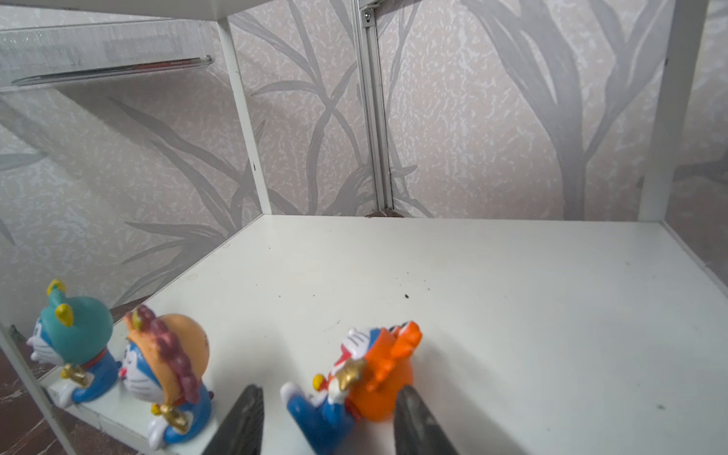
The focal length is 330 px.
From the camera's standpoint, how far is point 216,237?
62.7cm

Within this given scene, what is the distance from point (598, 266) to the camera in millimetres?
184

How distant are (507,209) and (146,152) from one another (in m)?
0.594

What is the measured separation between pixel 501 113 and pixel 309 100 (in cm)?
35.4

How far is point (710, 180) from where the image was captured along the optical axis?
0.326 meters

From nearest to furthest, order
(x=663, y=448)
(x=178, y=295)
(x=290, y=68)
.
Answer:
(x=663, y=448) → (x=178, y=295) → (x=290, y=68)

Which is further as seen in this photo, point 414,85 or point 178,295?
point 414,85

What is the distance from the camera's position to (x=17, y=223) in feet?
1.515

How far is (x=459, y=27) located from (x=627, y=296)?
438 millimetres

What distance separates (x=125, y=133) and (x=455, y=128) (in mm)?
548

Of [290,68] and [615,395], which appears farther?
[290,68]

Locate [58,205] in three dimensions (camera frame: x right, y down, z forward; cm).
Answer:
(-50.4, -3.3, 48.2)

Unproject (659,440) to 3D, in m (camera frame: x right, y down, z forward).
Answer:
(0.084, 0.057, 0.109)

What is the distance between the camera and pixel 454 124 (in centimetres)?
54.9

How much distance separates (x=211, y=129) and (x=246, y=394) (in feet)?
1.909

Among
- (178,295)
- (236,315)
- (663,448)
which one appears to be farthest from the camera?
(178,295)

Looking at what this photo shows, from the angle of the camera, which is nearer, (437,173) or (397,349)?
(397,349)

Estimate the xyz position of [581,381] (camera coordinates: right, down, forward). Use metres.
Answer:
(0.074, 0.050, 0.127)

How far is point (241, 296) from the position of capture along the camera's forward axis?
0.642ft

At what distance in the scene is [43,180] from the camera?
46.3 centimetres

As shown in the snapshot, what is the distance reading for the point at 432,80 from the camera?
55.6 centimetres

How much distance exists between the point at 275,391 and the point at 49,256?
61.3 cm

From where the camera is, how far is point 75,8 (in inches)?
5.94
